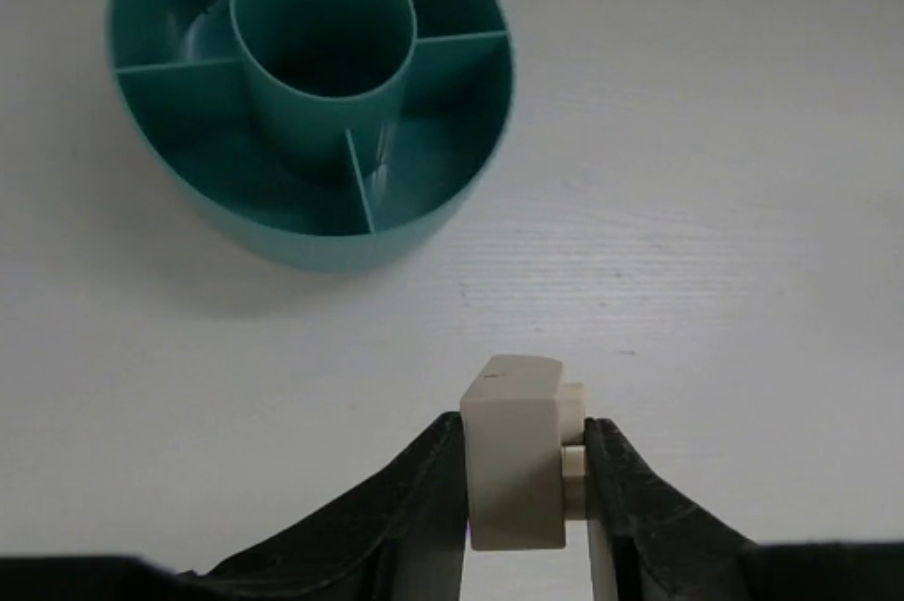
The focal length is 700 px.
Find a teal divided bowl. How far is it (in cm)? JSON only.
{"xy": [310, 65], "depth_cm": 31.5}
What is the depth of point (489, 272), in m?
0.373
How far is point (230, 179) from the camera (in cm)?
31.7
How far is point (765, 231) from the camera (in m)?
0.427
